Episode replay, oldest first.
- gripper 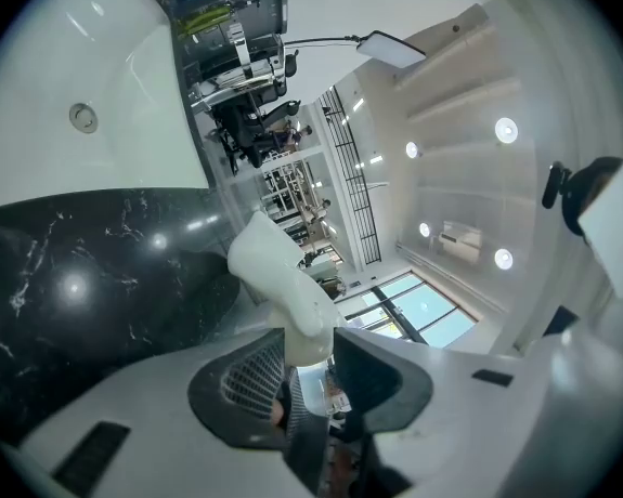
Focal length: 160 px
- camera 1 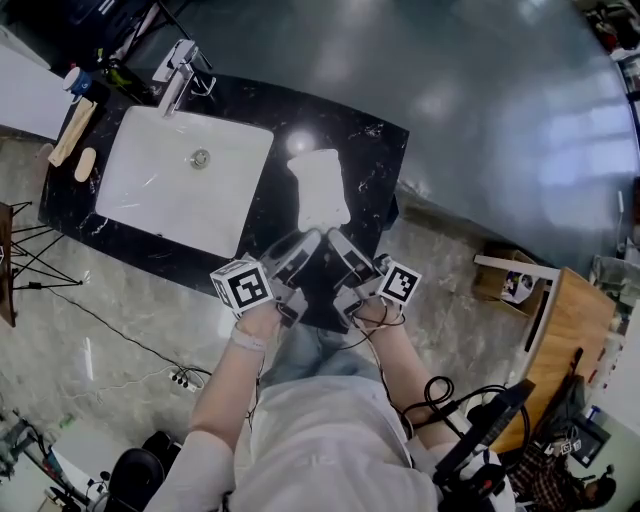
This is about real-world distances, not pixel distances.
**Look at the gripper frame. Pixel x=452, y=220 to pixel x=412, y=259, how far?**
Roughly 8.4 feet.

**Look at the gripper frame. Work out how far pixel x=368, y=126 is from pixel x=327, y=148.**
About 7.5 feet.

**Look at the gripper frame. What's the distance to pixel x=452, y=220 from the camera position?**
Roughly 16.5 feet.

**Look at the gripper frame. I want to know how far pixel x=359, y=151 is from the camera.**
Maybe 20.8 feet.

